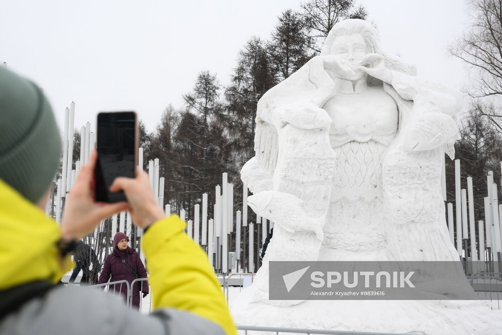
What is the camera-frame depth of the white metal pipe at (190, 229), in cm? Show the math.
Edges: (190, 220), (190, 237)
Physical span across the line of sight: about 35.8 cm
Span in pixels = 237 - 220 = 17 px
Focal length: about 490 px
Depth = focal length * physical span / span in pixels = 490 * 35.8 / 17 = 1031.9 cm
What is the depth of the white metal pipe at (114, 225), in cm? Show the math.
Edges: (114, 214), (114, 235)
Physical span across the line of sight: about 39.1 cm
Span in pixels = 235 - 214 = 21 px
Depth = focal length * physical span / span in pixels = 490 * 39.1 / 21 = 912.3 cm
